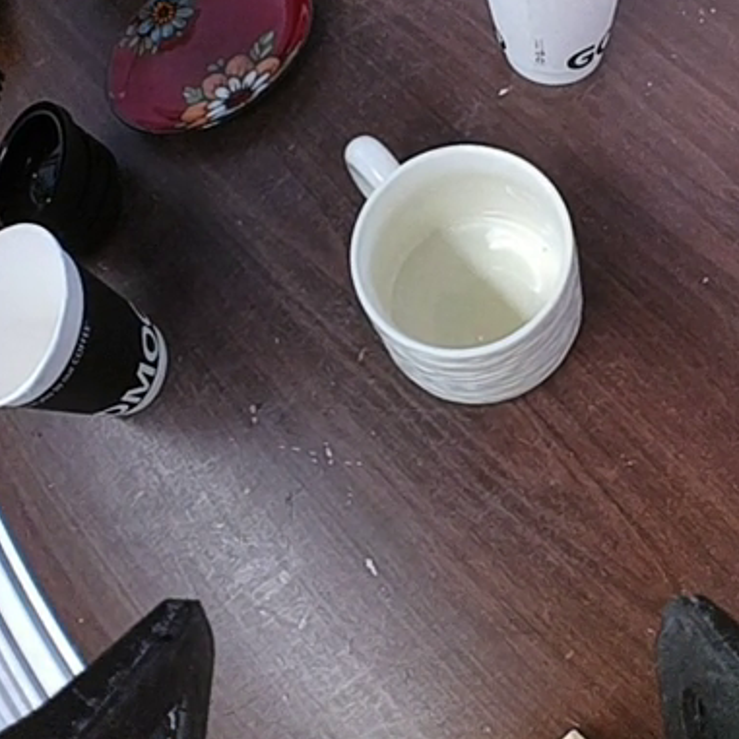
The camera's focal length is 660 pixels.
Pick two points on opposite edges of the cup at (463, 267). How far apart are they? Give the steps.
Real size ≈ 8.8 cm
Endpoints: (351, 274), (576, 262)
Size in the image = √((576 − 351)² + (274 − 262)²) = 225 px
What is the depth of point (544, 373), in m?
0.303
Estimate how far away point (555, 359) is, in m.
0.303
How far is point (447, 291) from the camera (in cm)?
32.1
